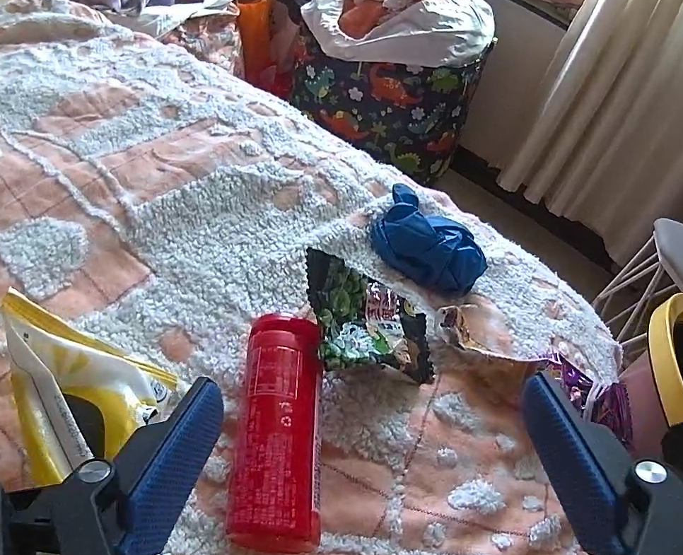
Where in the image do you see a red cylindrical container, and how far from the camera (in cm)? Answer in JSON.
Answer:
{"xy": [276, 438], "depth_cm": 13.8}

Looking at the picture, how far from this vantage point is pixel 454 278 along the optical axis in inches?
9.89

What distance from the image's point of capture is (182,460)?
87mm

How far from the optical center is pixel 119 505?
6.5 cm

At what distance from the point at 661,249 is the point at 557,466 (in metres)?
0.816

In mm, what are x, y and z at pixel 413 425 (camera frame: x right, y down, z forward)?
(32, 67, 186)

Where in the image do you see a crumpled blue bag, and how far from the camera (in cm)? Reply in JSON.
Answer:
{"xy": [425, 247], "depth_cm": 25.2}

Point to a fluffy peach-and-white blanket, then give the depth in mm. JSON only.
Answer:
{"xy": [15, 162], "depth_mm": 212}

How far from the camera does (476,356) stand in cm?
21.1

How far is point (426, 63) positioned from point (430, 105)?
119 mm

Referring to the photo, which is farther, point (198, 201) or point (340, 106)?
point (340, 106)

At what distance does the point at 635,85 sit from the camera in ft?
3.003

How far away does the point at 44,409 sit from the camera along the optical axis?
0.109 m

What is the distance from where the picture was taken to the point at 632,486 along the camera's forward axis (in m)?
0.058

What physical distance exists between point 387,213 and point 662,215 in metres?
1.228

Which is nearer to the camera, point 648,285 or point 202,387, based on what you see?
point 202,387

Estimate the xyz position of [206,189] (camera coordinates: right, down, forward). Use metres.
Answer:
(-0.078, -0.051, 0.240)

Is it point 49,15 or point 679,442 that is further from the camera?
point 49,15

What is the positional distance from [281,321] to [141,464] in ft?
0.333

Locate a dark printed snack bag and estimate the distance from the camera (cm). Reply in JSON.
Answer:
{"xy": [368, 325], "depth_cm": 19.4}

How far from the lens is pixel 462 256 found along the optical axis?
0.249 m

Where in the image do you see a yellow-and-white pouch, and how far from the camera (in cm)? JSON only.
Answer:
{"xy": [78, 389], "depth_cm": 12.3}
